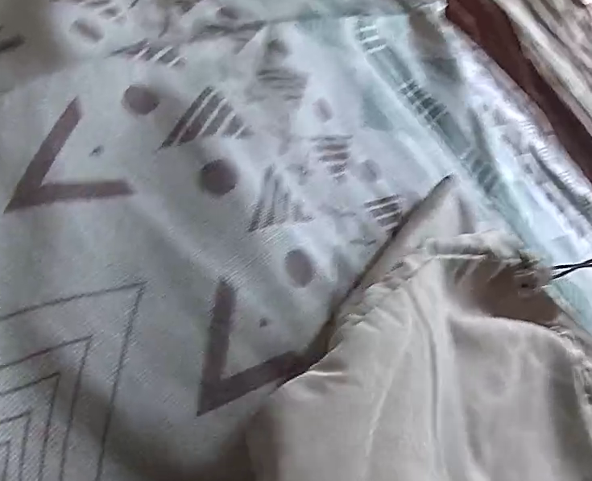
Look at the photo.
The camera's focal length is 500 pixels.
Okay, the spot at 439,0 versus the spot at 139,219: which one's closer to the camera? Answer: The nearer one is the spot at 139,219.
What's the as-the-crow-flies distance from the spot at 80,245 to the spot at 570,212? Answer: Around 22.3 in, point to point.
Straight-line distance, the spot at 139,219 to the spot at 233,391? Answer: Around 2.4 in.
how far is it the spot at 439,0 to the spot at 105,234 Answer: approx 22.3 in
